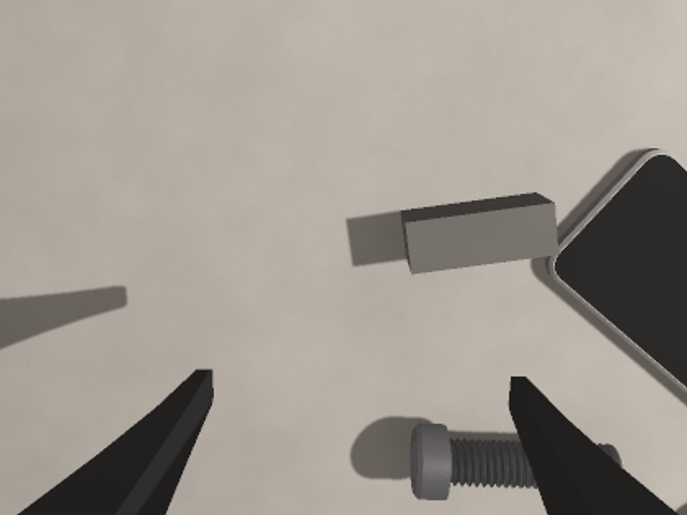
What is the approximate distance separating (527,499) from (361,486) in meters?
0.080

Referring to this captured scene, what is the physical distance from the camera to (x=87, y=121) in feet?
0.803

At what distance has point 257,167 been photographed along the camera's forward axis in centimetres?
24.9

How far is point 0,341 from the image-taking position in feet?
0.891

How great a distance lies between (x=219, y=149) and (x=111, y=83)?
49 millimetres

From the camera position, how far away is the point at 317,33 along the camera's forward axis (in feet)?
0.767

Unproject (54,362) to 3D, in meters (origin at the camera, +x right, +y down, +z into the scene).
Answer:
(-0.127, 0.046, 0.274)

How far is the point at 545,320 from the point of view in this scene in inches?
10.45

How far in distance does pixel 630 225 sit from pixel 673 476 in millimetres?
129

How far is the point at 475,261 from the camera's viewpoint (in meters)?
0.233

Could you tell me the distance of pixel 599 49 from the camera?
0.766 ft

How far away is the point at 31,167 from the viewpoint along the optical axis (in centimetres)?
25.0

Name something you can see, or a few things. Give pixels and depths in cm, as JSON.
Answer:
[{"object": "block", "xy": [480, 232], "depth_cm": 23.0}, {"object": "bolt", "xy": [469, 463], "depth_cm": 25.9}]

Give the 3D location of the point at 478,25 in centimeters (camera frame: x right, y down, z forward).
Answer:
(5.4, -9.3, 23.2)
